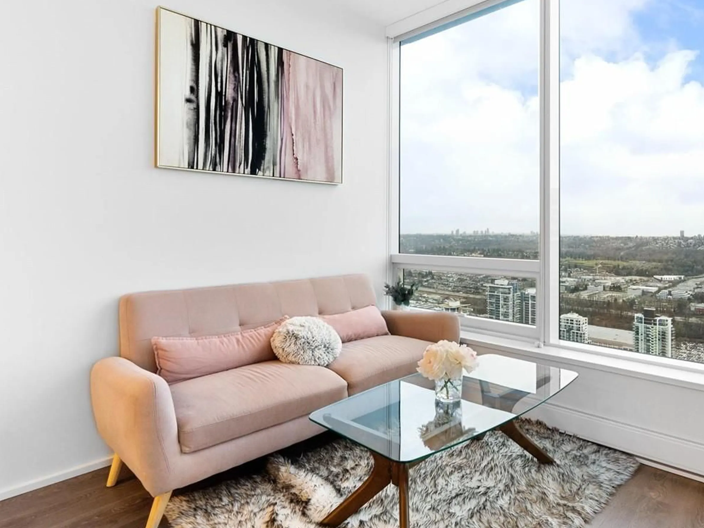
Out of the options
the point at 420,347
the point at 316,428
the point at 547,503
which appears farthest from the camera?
the point at 420,347

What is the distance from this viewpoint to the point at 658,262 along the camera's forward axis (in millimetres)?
2460

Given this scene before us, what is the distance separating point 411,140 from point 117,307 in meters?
2.40

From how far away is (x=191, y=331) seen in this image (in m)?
2.57

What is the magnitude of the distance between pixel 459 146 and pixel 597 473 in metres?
2.28

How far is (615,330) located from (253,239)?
2.24 meters

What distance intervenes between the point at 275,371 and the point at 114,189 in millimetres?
1214

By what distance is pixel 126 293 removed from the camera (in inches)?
99.6

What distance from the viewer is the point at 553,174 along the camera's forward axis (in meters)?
2.85

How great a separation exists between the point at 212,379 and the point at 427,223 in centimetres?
203

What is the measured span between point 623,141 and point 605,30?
0.69 metres

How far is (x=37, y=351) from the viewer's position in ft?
7.56

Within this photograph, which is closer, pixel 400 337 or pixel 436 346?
pixel 436 346

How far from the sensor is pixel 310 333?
8.66 feet

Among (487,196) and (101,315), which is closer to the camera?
(101,315)

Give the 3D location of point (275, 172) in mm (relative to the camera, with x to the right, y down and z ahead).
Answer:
(-470, -599, 3036)

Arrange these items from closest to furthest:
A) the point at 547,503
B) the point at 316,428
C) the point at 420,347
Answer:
1. the point at 547,503
2. the point at 316,428
3. the point at 420,347

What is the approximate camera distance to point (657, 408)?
2290 millimetres

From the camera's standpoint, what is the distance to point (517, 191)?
3091mm

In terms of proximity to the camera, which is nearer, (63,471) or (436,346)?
(436,346)

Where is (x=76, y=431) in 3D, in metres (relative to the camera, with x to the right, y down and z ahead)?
(-1.27, 0.77, 2.44)

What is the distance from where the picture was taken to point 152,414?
1863 millimetres

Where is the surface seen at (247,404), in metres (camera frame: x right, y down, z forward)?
(-0.42, 0.58, 2.10)
